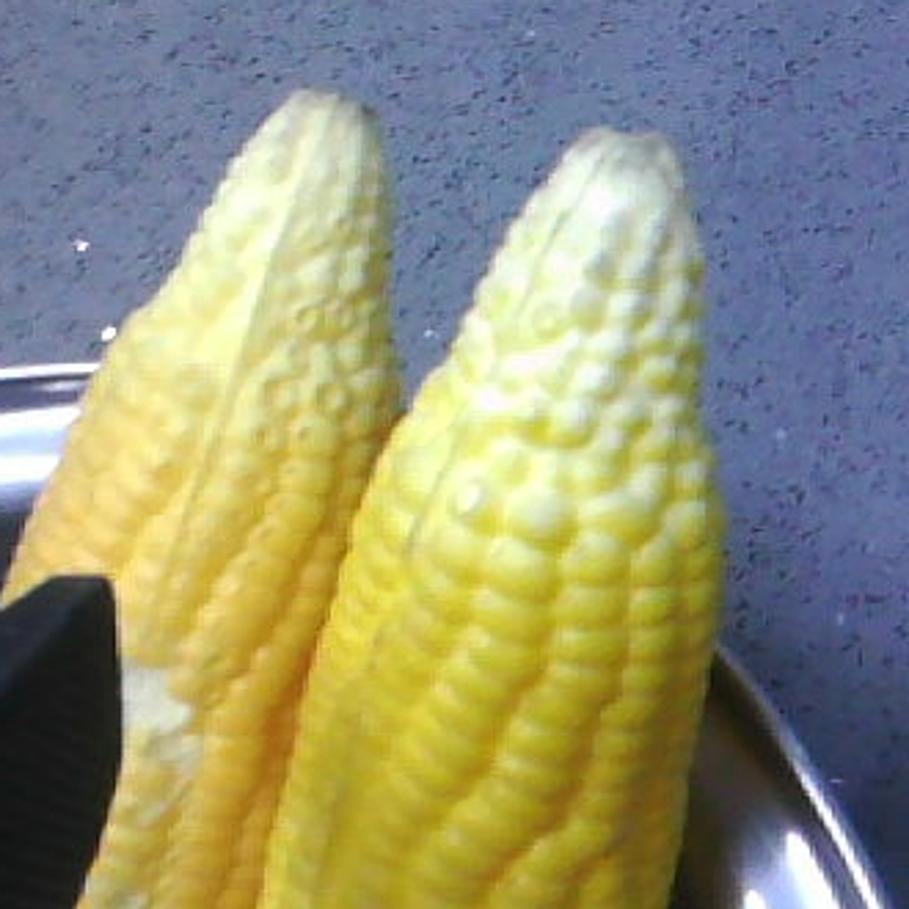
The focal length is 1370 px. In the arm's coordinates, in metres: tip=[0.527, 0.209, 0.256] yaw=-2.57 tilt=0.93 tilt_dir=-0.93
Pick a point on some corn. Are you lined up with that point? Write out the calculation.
Corn: pixel (466, 877)
Spot straight below the gripper: (575, 753)
Error right in the image ≈ -0.012 m
Error up in the image ≈ -0.009 m
Image right, in the arm's axes = (cos(yaw), sin(yaw)) = (cos(-2.57), sin(-2.57)) = (-0.841, -0.541)
Image up, in the arm's axes = (-sin(yaw), cos(yaw)) = (0.541, -0.841)
Move = error right · image right + error up · image up = -0.012 · (-0.841, -0.541) + (-0.009) · (0.541, -0.841) = (0.005, 0.014) m
New position = tip + move = (0.527, 0.209) + (0.005, 0.014) = (0.532, 0.223) m
Length of the move = √(0.005² + 0.014²) = 0.015 m
Lined up (within 0.02 m)? 0.015 < 0.02, so yes
